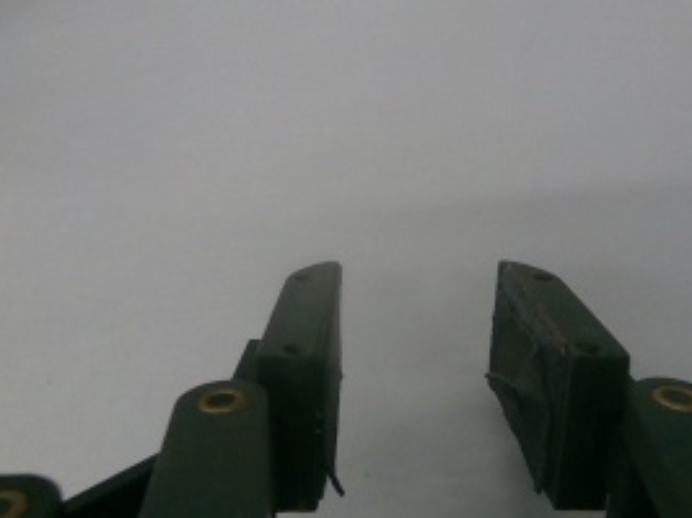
### Check the photo: how much farther is the spot at (353, 314) than the spot at (270, 405)?
A. 6.9 cm
B. 3.5 cm
C. 1.8 cm
A. 6.9 cm

### Need to know if the spot at (327, 117) is further from the camera than the spot at (395, 376).
A. No
B. Yes
B. Yes

### depth of the spot at (283, 405)
A. 7.4 cm
B. 12.3 cm
A. 7.4 cm

